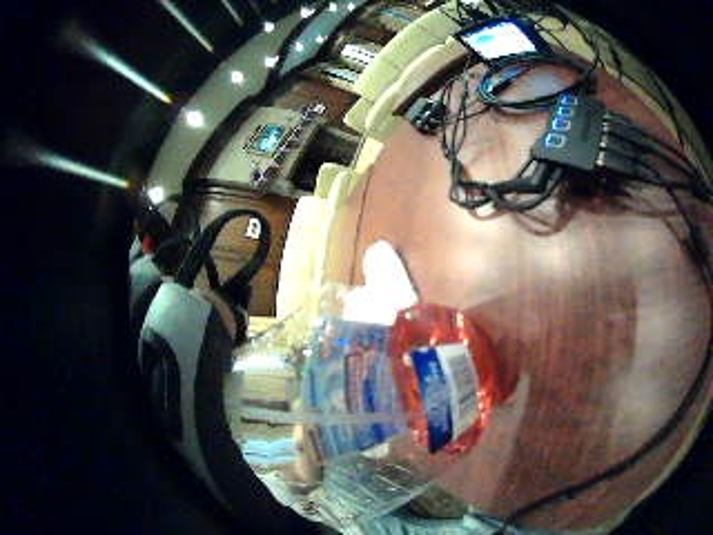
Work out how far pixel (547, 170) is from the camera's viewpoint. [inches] 3.4 inches.
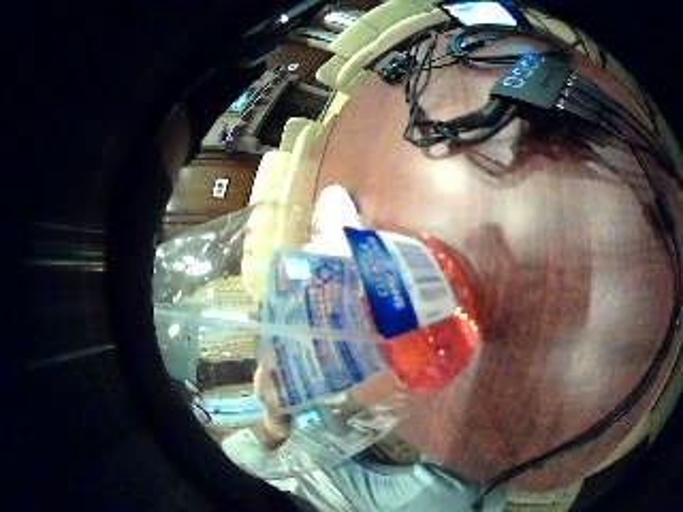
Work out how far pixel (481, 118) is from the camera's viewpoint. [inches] 2.9 inches.
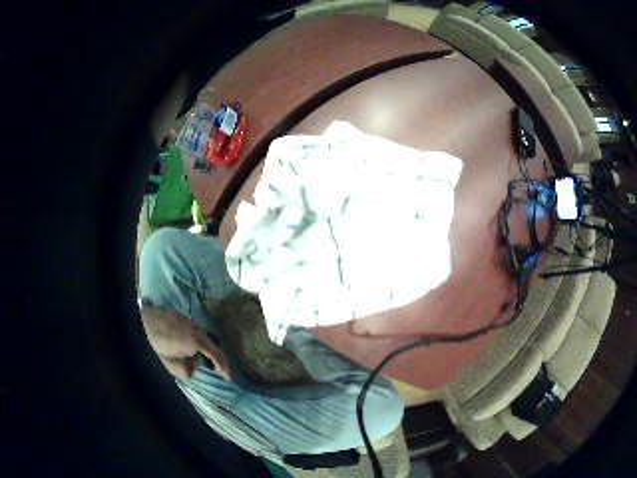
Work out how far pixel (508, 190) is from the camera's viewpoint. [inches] 9.3 inches.
